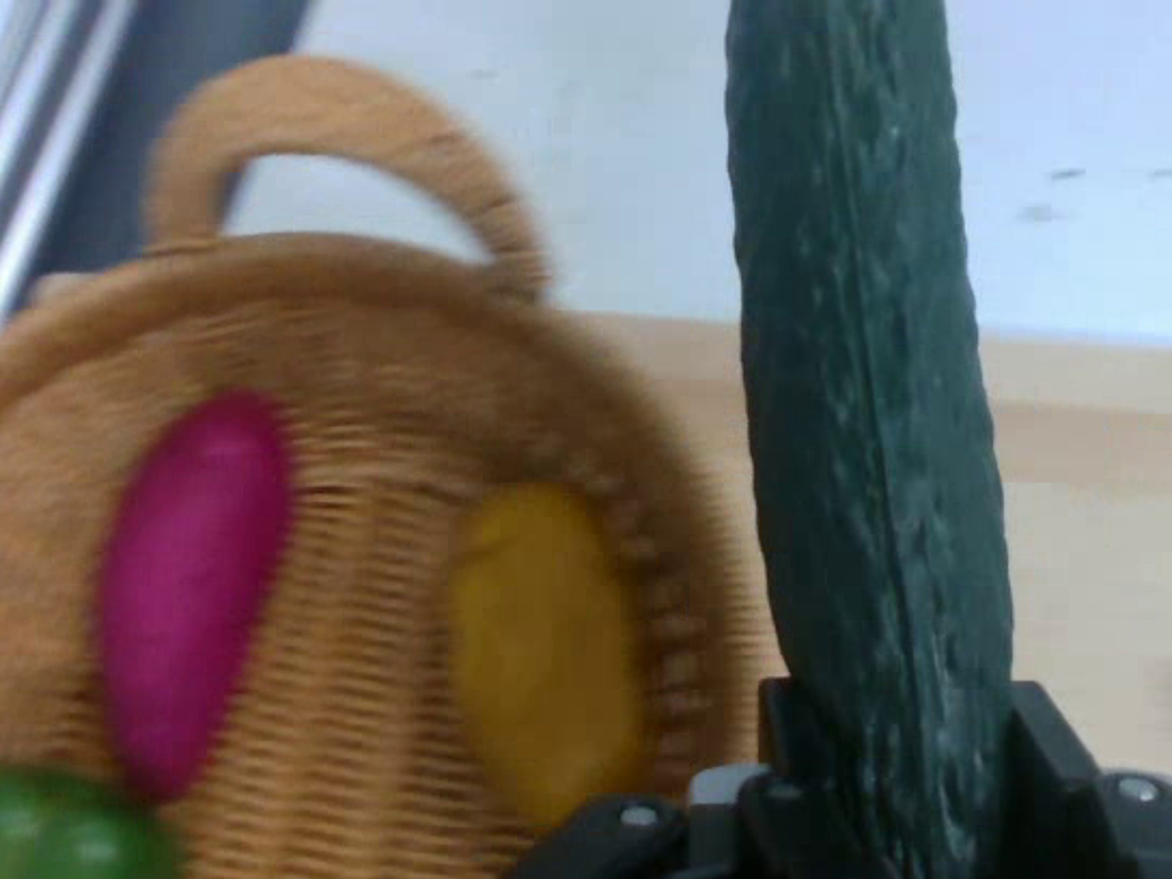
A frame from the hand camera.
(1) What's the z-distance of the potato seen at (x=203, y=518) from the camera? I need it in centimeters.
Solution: 34.2
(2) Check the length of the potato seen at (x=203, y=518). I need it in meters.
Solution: 0.104
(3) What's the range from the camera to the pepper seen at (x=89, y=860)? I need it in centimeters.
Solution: 33.2
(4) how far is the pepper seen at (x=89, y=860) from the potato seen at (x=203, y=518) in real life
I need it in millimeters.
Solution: 91
